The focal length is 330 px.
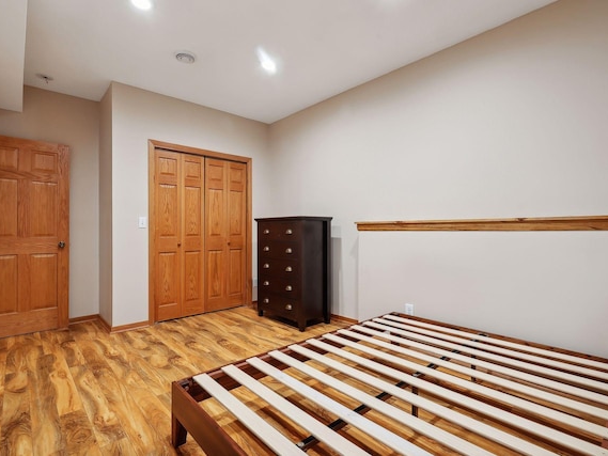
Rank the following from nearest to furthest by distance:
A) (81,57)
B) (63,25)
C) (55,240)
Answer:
1. (63,25)
2. (81,57)
3. (55,240)

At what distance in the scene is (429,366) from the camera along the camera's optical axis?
5.47ft

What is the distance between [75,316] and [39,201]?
117cm

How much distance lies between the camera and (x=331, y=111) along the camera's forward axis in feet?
11.3

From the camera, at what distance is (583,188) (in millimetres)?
1943

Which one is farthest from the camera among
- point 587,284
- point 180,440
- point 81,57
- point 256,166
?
point 256,166

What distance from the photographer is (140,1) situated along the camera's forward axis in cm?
196

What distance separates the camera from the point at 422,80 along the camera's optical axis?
2701 millimetres

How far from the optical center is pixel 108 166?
3.08m

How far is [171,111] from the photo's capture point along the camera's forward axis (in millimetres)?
3364

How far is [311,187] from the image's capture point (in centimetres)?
367

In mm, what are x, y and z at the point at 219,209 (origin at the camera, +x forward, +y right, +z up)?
(3798, -978, 209)

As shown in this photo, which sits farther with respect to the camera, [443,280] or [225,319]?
[225,319]

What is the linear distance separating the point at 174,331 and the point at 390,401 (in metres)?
2.06

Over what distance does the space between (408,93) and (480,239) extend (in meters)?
1.37

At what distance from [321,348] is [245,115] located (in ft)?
9.91

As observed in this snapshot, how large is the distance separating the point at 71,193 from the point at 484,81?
12.3ft

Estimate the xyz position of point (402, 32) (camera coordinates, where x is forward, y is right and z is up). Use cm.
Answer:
(233, 69, 137)

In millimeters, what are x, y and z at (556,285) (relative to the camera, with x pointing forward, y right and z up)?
(1899, 1422, -326)

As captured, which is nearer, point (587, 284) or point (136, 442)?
point (136, 442)

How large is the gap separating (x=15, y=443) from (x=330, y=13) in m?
2.81

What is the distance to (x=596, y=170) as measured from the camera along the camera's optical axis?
1.90m

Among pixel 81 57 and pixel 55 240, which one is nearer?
pixel 81 57
